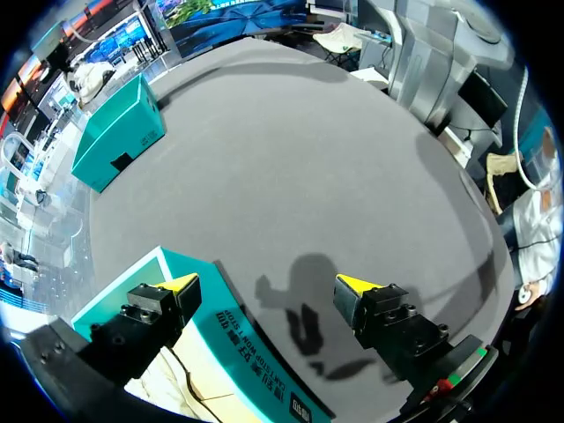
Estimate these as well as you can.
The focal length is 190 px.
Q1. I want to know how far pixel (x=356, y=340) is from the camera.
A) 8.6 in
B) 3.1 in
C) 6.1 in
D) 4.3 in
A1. A) 8.6 in

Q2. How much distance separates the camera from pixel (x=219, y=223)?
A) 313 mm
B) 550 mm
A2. A) 313 mm

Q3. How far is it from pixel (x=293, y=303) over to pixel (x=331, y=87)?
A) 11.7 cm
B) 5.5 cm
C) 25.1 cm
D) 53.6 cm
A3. D) 53.6 cm

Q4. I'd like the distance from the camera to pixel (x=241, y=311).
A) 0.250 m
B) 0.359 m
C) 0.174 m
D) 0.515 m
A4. A) 0.250 m

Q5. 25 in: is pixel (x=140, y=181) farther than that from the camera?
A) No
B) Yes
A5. A) No

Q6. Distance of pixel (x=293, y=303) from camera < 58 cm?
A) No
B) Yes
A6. B) Yes

